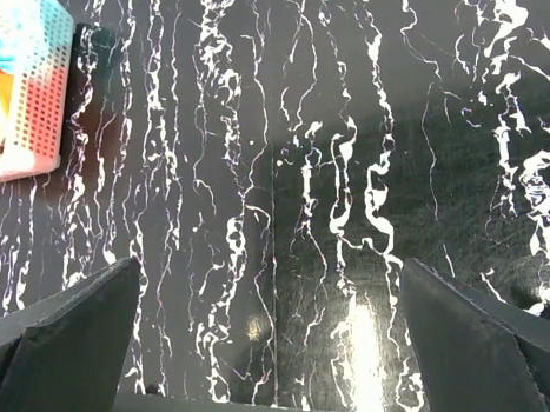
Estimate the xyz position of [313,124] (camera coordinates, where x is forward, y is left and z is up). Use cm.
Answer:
(49.9, -4.2, 8.8)

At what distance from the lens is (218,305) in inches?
20.59

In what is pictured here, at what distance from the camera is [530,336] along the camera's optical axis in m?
0.085

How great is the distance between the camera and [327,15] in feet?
1.688

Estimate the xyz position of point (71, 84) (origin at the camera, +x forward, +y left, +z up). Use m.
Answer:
(0.766, 0.340, 0.203)

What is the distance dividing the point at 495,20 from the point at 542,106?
0.094m

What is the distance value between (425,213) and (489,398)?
343 millimetres

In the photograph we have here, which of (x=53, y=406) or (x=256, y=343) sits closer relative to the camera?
(x=53, y=406)

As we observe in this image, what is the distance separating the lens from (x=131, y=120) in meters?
0.665

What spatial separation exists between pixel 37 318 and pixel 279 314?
39.8cm

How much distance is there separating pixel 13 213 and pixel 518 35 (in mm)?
791

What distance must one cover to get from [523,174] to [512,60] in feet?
0.338

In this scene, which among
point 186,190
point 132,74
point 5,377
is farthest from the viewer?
point 132,74

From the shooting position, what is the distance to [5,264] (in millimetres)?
779

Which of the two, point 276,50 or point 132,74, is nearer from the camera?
point 276,50

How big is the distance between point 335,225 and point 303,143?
100 mm

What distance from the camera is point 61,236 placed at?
27.79 inches

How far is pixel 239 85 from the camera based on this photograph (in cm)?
56.6

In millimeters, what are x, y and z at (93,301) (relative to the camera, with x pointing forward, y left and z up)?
(112, 44, -24)

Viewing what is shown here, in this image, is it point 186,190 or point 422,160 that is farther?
point 186,190

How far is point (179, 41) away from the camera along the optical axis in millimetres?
640

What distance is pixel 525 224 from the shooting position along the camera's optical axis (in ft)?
1.224

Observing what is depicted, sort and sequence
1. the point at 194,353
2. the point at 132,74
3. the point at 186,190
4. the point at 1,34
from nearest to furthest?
the point at 194,353 → the point at 186,190 → the point at 132,74 → the point at 1,34
